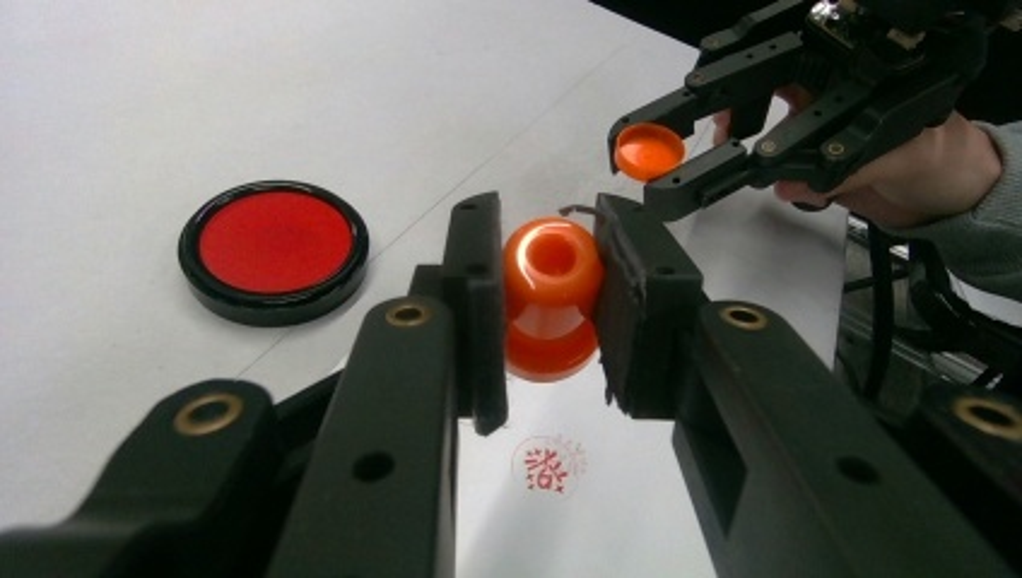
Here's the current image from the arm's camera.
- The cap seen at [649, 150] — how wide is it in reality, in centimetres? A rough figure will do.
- Probably around 3 centimetres.
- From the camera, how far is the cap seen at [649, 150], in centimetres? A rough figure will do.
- Looks like 21 centimetres.
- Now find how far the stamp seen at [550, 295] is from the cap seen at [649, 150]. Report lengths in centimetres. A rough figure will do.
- 13 centimetres
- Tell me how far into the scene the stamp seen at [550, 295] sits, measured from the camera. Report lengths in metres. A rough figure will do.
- That's 0.10 metres.
